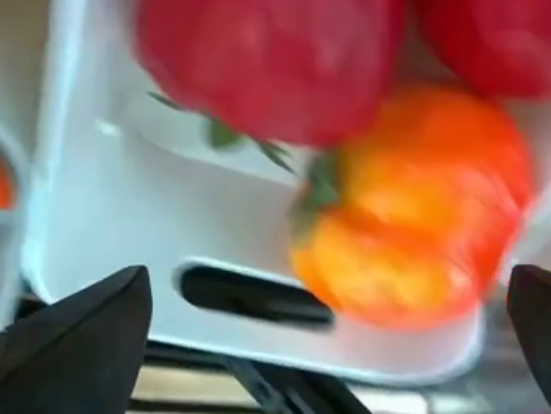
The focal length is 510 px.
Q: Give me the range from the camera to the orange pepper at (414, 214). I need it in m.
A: 0.140 m
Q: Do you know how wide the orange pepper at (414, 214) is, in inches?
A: 2.2 in
